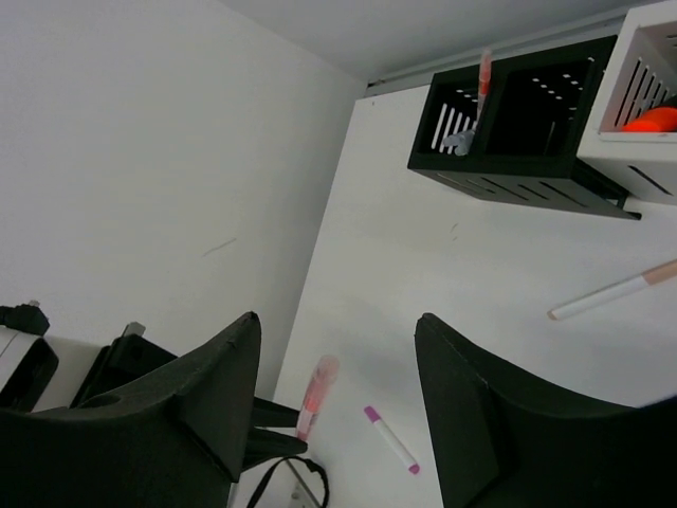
How far are the gripper fingertips from the black container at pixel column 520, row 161 in cm? Format: JSON
Answer: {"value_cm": 25.9}
How far to the side of the end effector does the white box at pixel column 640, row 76 lie in cm? Format: JSON Use signs: + is right.
Answer: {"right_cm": 21.9}
Depth of the white box from the viewer in cm? Format: JSON
Answer: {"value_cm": 30.0}
